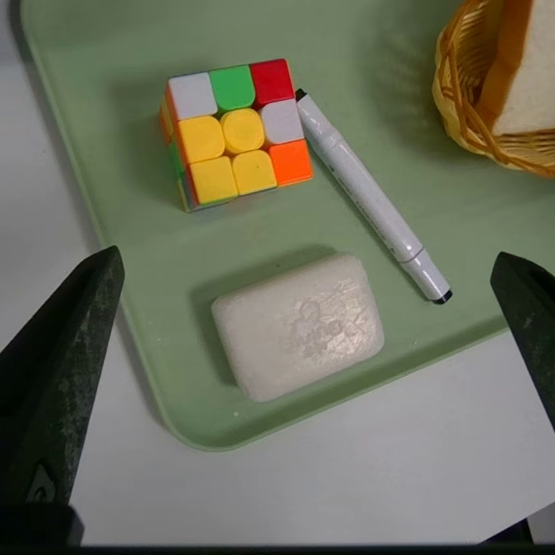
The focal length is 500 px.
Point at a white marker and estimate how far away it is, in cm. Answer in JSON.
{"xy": [334, 153], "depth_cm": 27.7}
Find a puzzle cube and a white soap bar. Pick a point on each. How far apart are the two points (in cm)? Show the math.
Puzzle cube: pixel (228, 114), depth ≈ 21.9 cm
White soap bar: pixel (301, 330), depth ≈ 26.3 cm
Gap in the image plane ≈ 10.5 cm
Depth gap = 26.3 − 21.9 = 4.4 cm
Total distance = √(gap in the image plane² + depth gap²) = √(10.5² + 4.4²) = 11.4 cm
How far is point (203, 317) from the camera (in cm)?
27.6
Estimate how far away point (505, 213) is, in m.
0.326
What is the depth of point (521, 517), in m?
0.348
